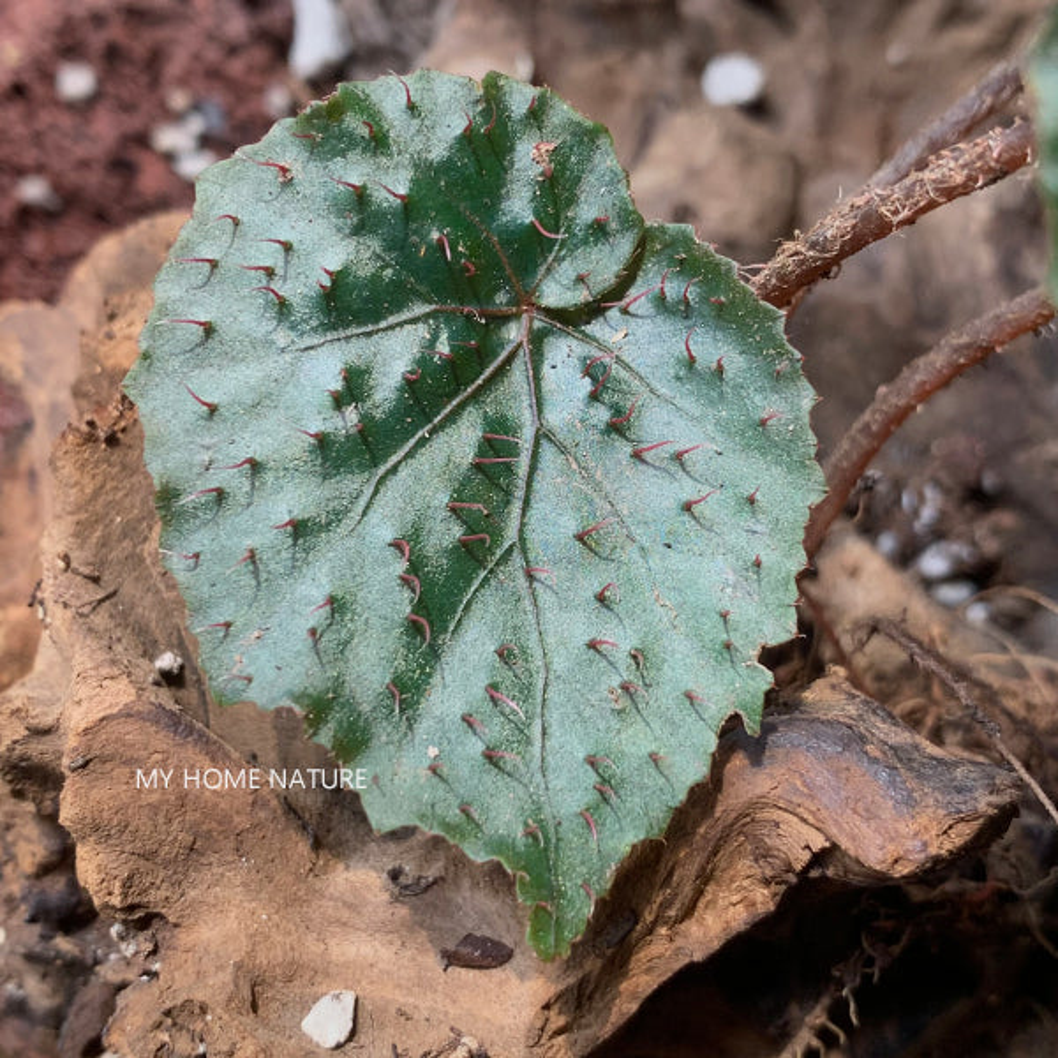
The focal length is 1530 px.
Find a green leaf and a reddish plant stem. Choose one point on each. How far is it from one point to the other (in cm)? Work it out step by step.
Green leaf: at (473, 468), depth ≈ 14.3 cm
Reddish plant stem: at (893, 208), depth ≈ 14.4 cm
Offset in the image plane ≈ 4.6 cm
Depth offset = 14.4 - 14.3 = 0.1 cm
Distance = sqrt(offset in the image plane^2 + depth offset^2) = sqrt(4.6^2 + 0.1^2) = 4.6 cm
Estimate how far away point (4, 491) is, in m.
0.202
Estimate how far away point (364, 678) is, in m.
0.139
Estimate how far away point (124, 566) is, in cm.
16.3
